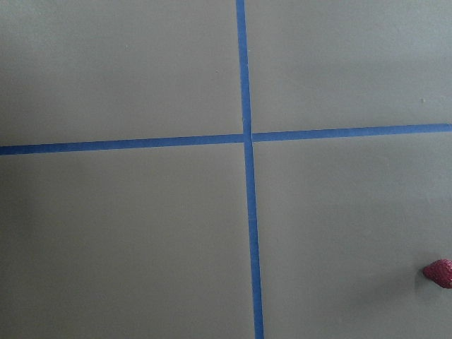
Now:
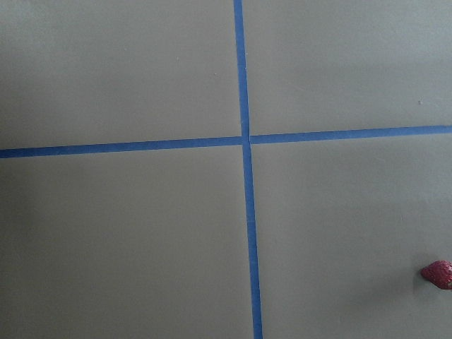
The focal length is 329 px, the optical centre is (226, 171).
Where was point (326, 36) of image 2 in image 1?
[329, 33]
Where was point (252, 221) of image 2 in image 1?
[254, 219]
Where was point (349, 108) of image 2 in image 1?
[352, 106]
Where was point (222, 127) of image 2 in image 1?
[223, 124]
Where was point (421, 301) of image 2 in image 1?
[423, 300]
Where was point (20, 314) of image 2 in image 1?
[20, 312]
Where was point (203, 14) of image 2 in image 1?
[205, 11]
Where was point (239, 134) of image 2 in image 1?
[241, 132]
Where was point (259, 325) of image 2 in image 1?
[260, 323]
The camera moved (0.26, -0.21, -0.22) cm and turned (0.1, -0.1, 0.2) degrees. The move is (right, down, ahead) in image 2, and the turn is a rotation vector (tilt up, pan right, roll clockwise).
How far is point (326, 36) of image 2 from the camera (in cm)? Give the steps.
Match in image 1: (329, 33)
Lens distortion: small
Without the rotation = (329, 33) rotated by (-0.1, 0.1, -0.2) degrees = (329, 33)
Parallax in x = 329 - 326 = 3 px, too small to triangulate
Depth by eye ≈ 38.4 cm
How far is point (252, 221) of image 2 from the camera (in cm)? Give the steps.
Match in image 1: (254, 219)
Lens distortion: small
Without the rotation = (254, 219) rotated by (-0.1, 0.1, -0.2) degrees = (255, 219)
Parallax in x = 255 - 252 = 3 px, too small to triangulate
Depth by eye ≈ 37.5 cm
